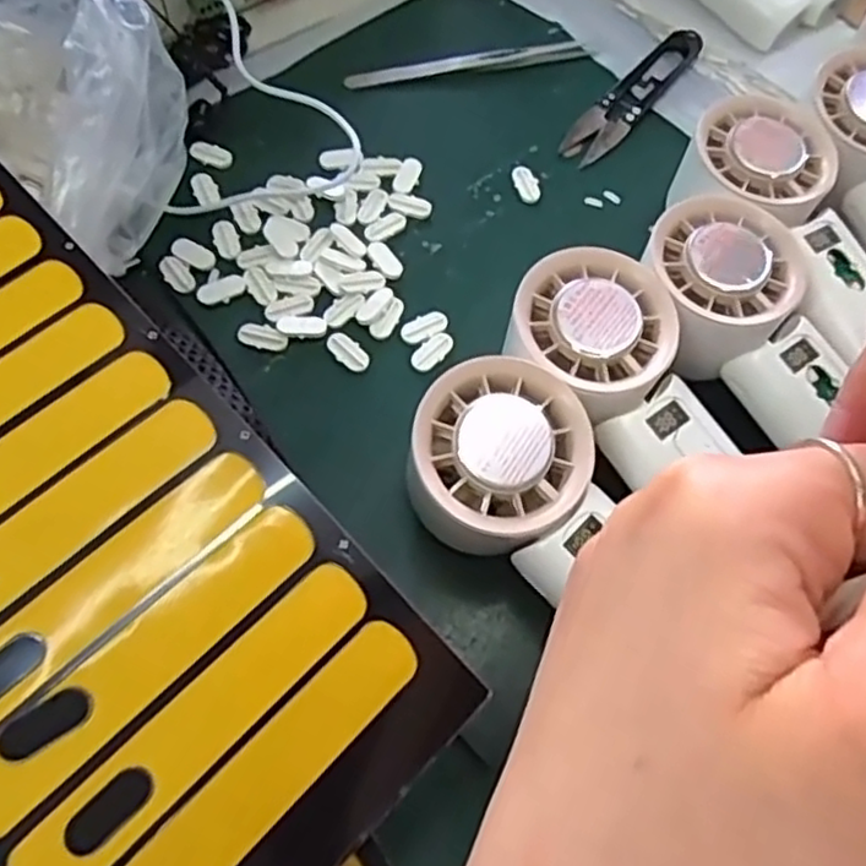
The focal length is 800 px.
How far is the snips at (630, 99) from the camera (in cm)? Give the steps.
Edges: (567, 158), (694, 31)
Real size parallel to the image plane ~ 9.0 cm
Size in pixels = sqrt((694 - 567)**2 + (158 - 31)**2) = 180 px
Distance = focal length * real size / size in pixels = 800 * 9.0 / 180 = 40.0 cm
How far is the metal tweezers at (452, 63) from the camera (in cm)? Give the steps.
Edges: (344, 81), (585, 48)
Real size parallel to the image plane ~ 12.5 cm
Size in pixels = sqrt((585 - 344)**2 + (81 - 48)**2) = 243 px
Distance = focal length * real size / size in pixels = 800 * 12.5 / 243 = 41.2 cm
